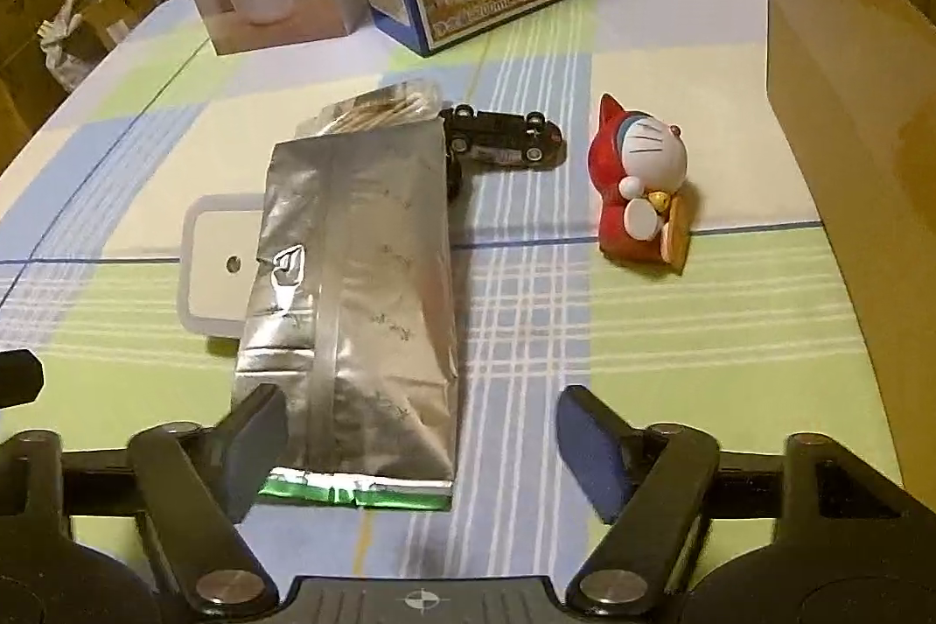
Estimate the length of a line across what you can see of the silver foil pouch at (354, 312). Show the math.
Real size ≈ 8.1 cm
Edge pixels: (247, 312), (454, 312)
Size in the image = 454 − 247 = 207 px
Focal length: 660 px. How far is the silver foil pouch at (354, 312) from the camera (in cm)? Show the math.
Distance from the camera = focal length × real size ÷ size in the image = 660 × 8.1 ÷ 207 = 25.8 cm
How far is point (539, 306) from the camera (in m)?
0.27
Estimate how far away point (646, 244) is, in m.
0.26
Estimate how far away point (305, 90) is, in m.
0.47
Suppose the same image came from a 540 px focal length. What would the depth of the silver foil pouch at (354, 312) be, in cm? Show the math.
Distance from the camera = focal length × real size ÷ size in the image = 540 × 8.1 ÷ 207 = 21.1 cm
